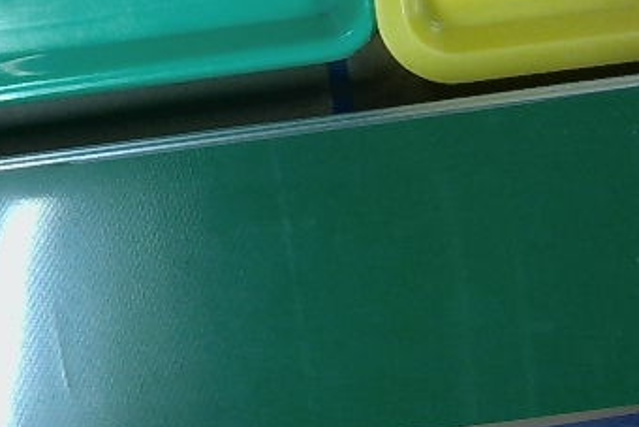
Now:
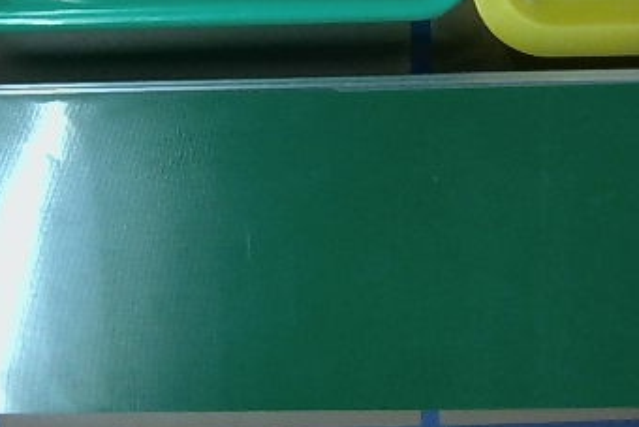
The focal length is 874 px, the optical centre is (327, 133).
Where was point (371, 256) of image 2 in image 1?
[307, 297]
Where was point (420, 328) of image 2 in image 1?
[363, 360]
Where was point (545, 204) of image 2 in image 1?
[469, 227]
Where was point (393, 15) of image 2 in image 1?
[306, 60]
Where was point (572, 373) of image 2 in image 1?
[515, 387]
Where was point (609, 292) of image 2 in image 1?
[541, 305]
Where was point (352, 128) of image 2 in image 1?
[274, 175]
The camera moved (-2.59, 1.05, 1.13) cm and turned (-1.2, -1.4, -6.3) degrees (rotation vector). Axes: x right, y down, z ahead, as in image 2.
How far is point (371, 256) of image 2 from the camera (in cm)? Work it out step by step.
In image 1: (307, 297)
Lens distortion: small
Corrected for the turn = (307, 297) rotated by (1.2, 1.4, 6.3) degrees = (312, 276)
Disparity in x = 312 - 371 = -59 px
Pixels from centre = 312 - 327 = -15 px
Depth = (focal length * move right - pixels from centre * move ahead) / disparity = (874 * (-2.59) - (-15) * 1.13) / (-59) = (-2263.66 - (-16.95)) / (-59) = -2246.71 / (-59) = 38.1 cm
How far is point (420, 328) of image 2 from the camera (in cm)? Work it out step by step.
In image 1: (363, 360)
Lens distortion: small
Corrected for the turn = (363, 360) rotated by (1.2, 1.4, 6.3) degrees = (360, 345)
Disparity in x = 360 - 420 = -60 px
Pixels from centre = 360 - 327 = 33 px
Depth = (focal length * move right - pixels from centre * move ahead) / disparity = (874 * (-2.59) - 33 * 1.13) / (-60) = (-2263.66 - 37.29) / (-60) = -2300.95 / (-60) = 38.3 cm
